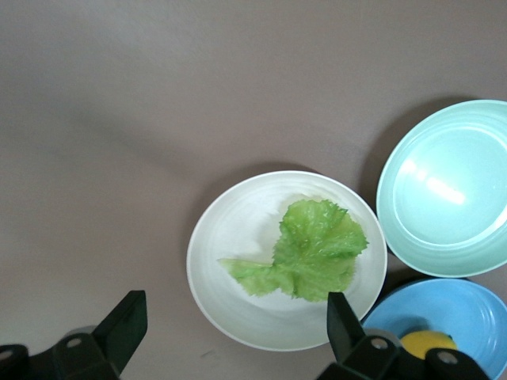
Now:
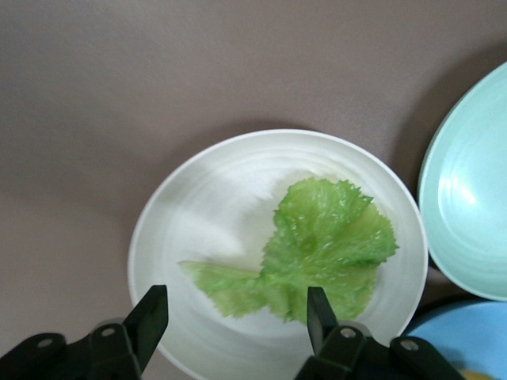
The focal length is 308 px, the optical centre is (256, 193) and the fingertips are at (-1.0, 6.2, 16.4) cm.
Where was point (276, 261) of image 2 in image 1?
[282, 255]
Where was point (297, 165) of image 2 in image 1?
[294, 190]
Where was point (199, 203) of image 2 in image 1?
[230, 219]
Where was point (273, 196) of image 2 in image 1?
[279, 212]
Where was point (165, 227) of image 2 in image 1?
[208, 236]
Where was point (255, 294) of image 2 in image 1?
[270, 279]
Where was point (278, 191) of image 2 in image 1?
[282, 208]
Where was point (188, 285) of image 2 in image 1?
[224, 275]
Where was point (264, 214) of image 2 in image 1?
[273, 224]
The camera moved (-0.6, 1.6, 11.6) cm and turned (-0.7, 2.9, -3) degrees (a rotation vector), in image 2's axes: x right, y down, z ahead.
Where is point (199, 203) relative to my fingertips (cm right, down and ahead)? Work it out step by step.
Same point in image 1: (230, 219)
Lens distortion: small
Without the rotation = (230, 219) rotated by (0.7, -2.9, 3) degrees = (213, 214)
Disparity in x = 213 - 199 = 14 px
Pixels from centre = 213 - 256 = -43 px
Depth = (focal length * move right - pixels from centre * move ahead) / disparity = (308 * (-0.6) - (-43) * 11.6) / 14 = (-184.8 - (-498.8)) / 14 = 314 / 14 = 22.4 cm
Right of the camera = (x - centre x) * depth / focal length = (199 - 256) * 22.4 / 308 = -4.1 cm
Down from the camera = (y - centre y) * depth / focal length = (203 - 193) * 22.4 / 308 = 0.7 cm
Offset = (right, down, depth) - fingertips = (-4.1, 0.7, 22.4) - (-1.0, 6.2, 16.4) = (-3.1, -5.5, 6.0) cm
Is that point where the fingertips would close? no
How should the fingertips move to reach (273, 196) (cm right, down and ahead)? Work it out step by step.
Same point in image 1: (279, 212)
Lens distortion: small
Without the rotation = (279, 212) rotated by (0.7, -2.9, 3) degrees = (262, 209)
Disparity in y = 209 - 196 = 13 px
Pixels from centre = 209 - 193 = 16 px
Depth = (focal length * move down - pixels from centre * move ahead) / disparity = (308 * 1.6 - 16 * 11.6) / 13 = (492.8 - 185.6) / 13 = 307.2 / 13 = 23.6 cm
Right of the camera = (x - centre x) * depth / focal length = (273 - 256) * 23.6 / 308 = 1.3 cm
Down from the camera = (y - centre y) * depth / focal length = (196 - 193) * 23.6 / 308 = 0.2 cm
Offset = (right, down, depth) - fingertips = (1.3, 0.2, 23.6) - (-1.0, 6.2, 16.4) = (2.3, -6.0, 7.2) cm
Is that point where the fingertips would close? no
